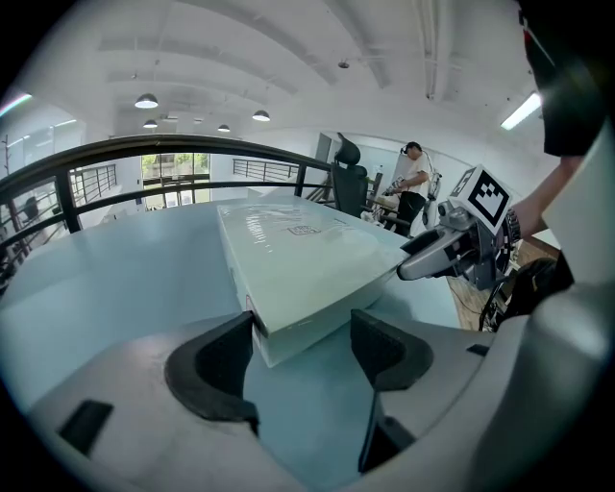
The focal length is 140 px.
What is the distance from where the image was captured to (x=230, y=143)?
614mm

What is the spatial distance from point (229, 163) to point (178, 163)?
2521 millimetres

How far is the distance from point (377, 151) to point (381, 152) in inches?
7.05

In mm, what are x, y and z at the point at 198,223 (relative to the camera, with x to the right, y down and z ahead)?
(-295, -50, 349)

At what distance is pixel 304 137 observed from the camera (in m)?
4.286

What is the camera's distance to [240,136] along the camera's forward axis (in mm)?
5610

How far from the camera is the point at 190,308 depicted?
0.150 meters

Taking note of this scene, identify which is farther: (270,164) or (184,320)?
(270,164)

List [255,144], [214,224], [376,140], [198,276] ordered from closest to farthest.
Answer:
1. [198,276]
2. [214,224]
3. [255,144]
4. [376,140]

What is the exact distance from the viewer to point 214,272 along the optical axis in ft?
0.713

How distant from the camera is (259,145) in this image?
752mm

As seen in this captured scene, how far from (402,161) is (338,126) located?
8.394 feet

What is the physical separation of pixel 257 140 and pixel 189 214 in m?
6.871

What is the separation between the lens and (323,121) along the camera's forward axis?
3.629m

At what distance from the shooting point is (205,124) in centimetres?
413.8

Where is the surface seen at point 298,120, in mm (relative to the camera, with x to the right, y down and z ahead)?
(-212, -4089, 4047)

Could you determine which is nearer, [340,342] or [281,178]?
[340,342]
